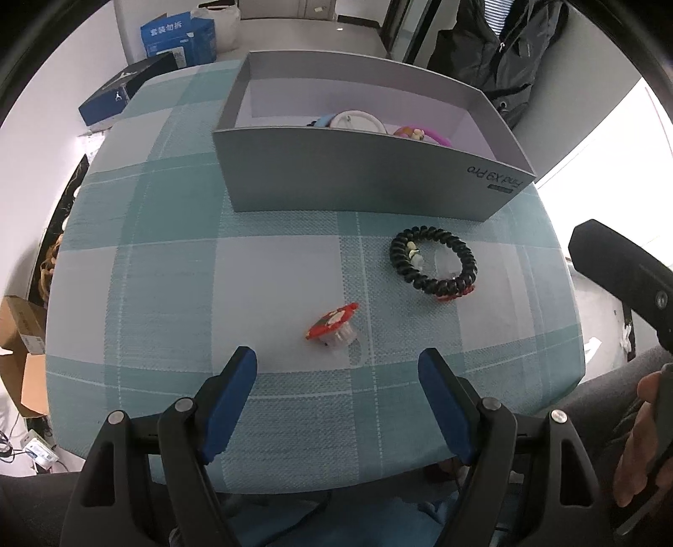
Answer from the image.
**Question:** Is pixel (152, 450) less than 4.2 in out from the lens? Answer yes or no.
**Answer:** Yes.

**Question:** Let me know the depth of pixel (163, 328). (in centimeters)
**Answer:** 11.5

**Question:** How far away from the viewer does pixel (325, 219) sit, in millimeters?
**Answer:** 150

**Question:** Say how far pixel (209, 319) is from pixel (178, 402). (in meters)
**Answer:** 0.060

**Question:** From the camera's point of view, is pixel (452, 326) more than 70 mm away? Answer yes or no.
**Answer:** Yes.

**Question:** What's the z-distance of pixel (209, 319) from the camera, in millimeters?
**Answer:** 122

